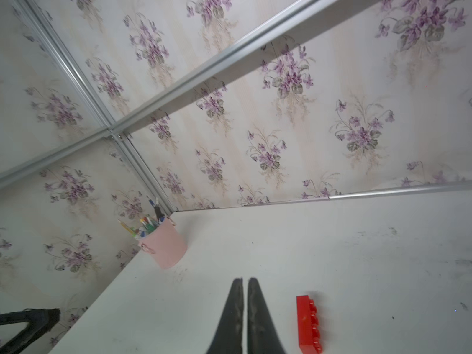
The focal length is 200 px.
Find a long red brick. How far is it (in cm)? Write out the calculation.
Pixel: (309, 324)
Opposite edges: (297, 326), (319, 323)
Apparent span = √((319 − 297)² + (326 − 323)²) = 22 px
True span ≈ 3.3 cm
Depth = focal length × true span / apparent span = 200 × 3.3 / 22 = 30.0 cm
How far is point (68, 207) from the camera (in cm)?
63.8
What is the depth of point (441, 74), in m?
0.367
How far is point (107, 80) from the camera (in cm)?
68.5
